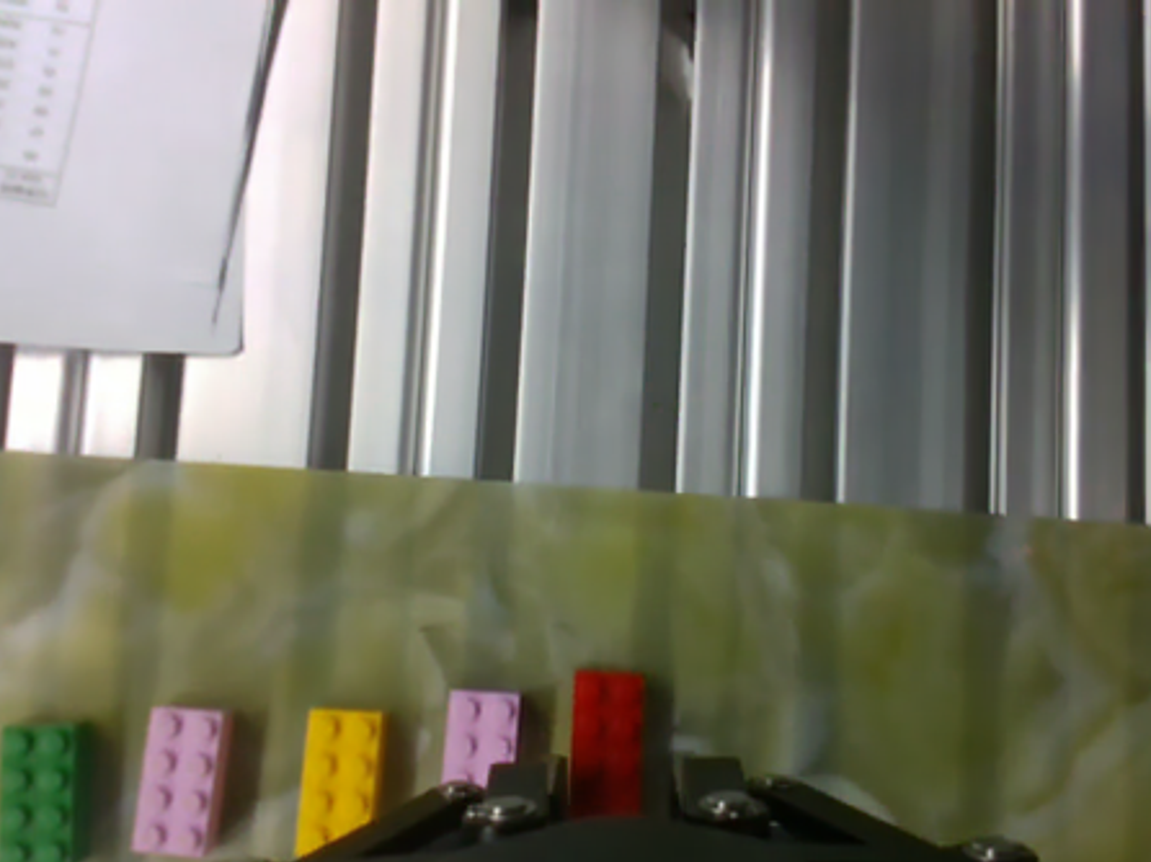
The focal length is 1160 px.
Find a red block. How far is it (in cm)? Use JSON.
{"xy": [607, 739], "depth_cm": 26.5}
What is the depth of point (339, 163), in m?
0.29
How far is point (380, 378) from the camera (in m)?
0.28
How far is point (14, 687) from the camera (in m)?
0.27
